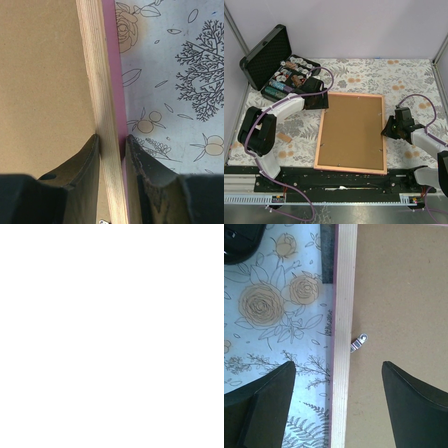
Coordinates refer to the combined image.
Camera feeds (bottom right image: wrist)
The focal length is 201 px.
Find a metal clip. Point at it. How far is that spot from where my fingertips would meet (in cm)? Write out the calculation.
Where the fingertips would meet: at (339, 363), depth ≈ 14.9 cm
Metal clip: at (359, 342), depth ≈ 20.4 cm
Ahead = object depth - fingertip depth = 20.4 - 14.9 = 5.5 cm
Right of the fingertips ≈ 1.9 cm
Down from the fingertips ≈ -1.4 cm
Total distance = √(ahead² + right² + down²) = √(5.5² + 1.9² + (-1.4)²) = 6.0 cm
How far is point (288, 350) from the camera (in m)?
0.196
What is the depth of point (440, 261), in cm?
19.9
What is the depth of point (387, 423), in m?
0.241
